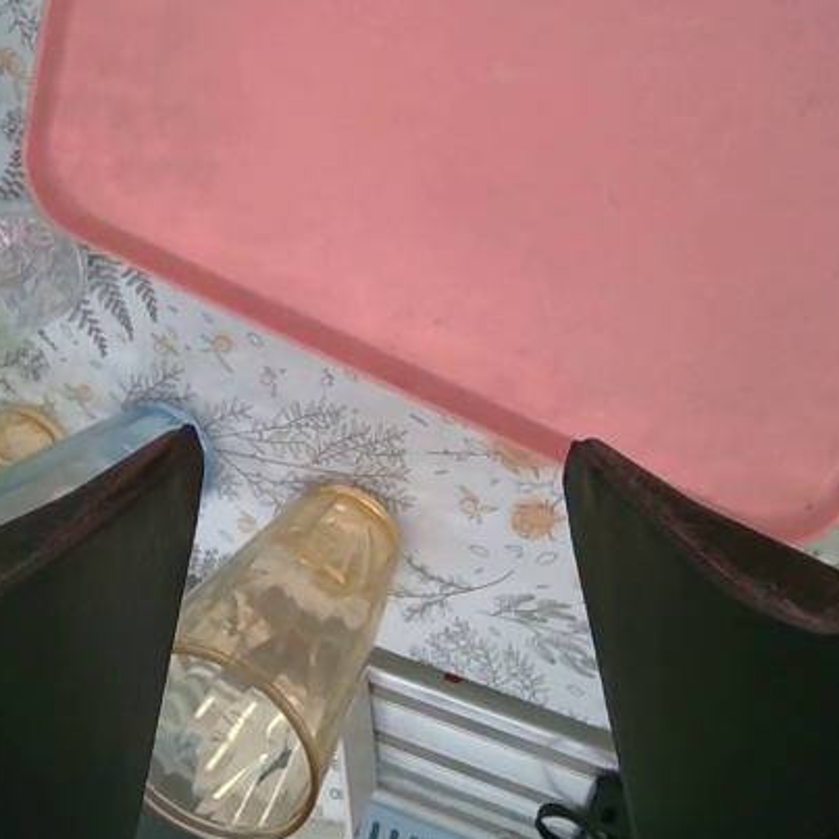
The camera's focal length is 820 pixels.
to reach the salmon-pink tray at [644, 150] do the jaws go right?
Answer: yes
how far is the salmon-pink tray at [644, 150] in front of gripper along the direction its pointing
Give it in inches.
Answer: 6.6 in
